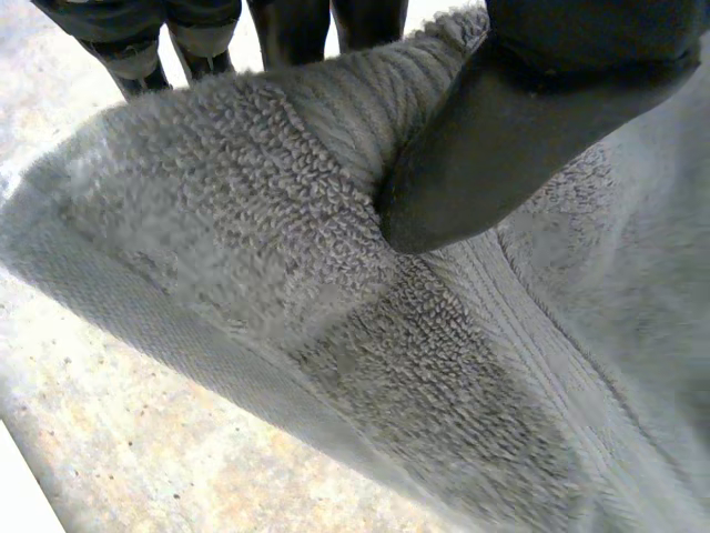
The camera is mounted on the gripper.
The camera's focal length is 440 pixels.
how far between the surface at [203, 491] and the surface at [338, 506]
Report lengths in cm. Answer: 17.4 cm
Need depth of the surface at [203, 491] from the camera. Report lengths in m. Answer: 0.554 m
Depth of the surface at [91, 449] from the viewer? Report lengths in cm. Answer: 56.2 cm
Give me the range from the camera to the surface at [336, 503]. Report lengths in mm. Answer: 555 mm
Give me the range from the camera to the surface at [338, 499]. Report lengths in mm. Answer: 557 mm
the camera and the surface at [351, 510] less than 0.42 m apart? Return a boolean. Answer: false
